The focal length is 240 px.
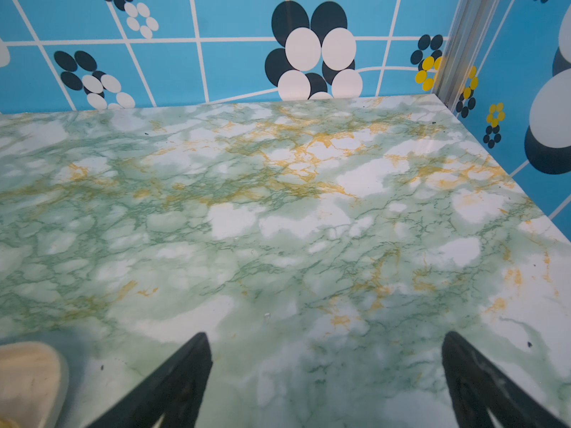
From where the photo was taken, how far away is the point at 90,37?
375 millimetres

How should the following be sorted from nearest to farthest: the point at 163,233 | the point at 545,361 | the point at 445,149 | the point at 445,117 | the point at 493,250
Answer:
1. the point at 545,361
2. the point at 493,250
3. the point at 163,233
4. the point at 445,149
5. the point at 445,117

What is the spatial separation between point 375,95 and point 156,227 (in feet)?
1.27

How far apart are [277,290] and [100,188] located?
22.2 centimetres

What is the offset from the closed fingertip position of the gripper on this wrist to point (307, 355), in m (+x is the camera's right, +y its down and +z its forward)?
(0.000, 0.039, 0.065)

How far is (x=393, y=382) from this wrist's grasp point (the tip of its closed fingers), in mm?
86

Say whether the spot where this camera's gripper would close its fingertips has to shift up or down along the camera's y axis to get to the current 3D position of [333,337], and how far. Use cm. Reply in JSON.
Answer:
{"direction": "down", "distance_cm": 3.1}

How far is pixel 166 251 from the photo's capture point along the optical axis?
224 mm

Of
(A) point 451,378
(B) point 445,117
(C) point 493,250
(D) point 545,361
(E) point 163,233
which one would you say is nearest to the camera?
(A) point 451,378

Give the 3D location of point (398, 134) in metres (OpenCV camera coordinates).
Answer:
(0.153, -0.101, 0.300)

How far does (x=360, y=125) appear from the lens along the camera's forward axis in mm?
322

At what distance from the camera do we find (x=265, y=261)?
0.674ft

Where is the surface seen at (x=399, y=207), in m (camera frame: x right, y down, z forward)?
(0.114, -0.006, 0.224)

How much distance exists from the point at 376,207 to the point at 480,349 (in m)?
0.13

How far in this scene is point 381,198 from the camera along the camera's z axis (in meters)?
0.23

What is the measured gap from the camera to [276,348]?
164mm

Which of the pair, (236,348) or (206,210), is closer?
(236,348)

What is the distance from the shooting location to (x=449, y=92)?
14.76 inches

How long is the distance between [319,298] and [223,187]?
151 mm

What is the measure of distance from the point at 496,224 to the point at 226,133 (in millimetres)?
323

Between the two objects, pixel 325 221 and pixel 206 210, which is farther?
pixel 206 210

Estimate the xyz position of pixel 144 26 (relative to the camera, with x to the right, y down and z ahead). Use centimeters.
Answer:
(-19.0, -24.2, 36.2)

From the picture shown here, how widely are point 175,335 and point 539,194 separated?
0.41 m

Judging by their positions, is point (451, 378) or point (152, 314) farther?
point (152, 314)

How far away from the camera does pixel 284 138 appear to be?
1.034ft

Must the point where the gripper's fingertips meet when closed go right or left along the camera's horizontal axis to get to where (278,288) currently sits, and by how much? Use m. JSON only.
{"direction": "left", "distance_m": 0.019}

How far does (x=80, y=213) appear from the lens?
264 mm
